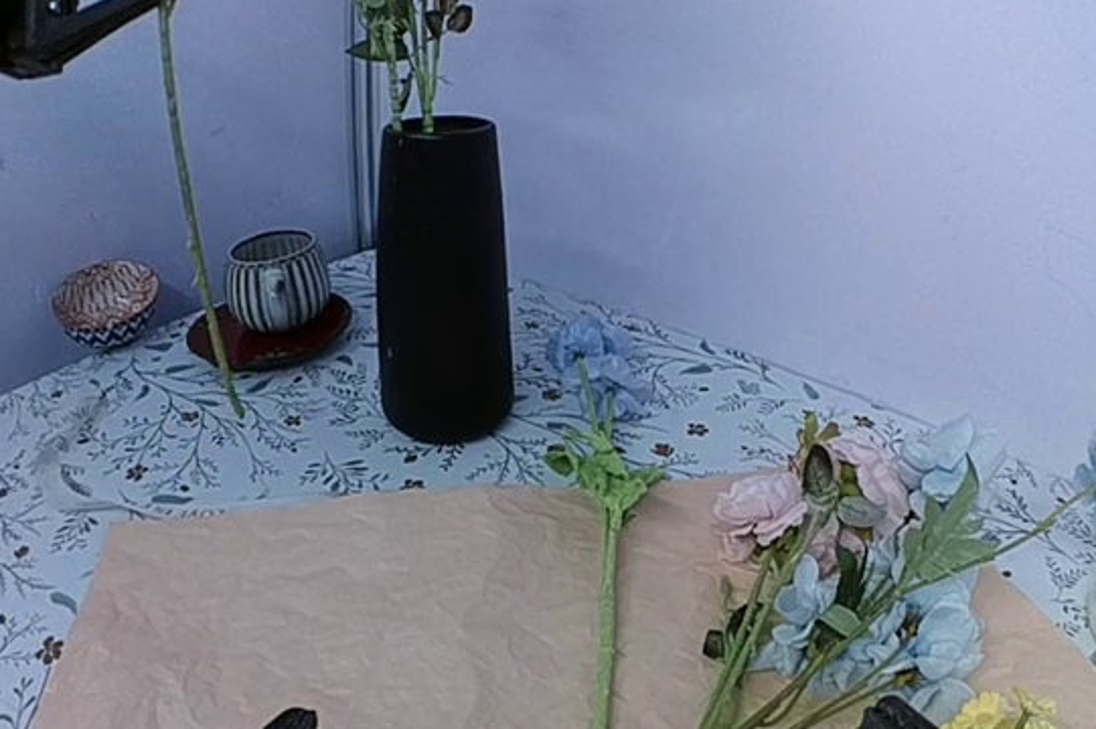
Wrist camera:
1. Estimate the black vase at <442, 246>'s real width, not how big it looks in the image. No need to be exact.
roughly 8 cm
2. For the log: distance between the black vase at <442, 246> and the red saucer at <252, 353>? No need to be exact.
Roughly 26 cm in a straight line.
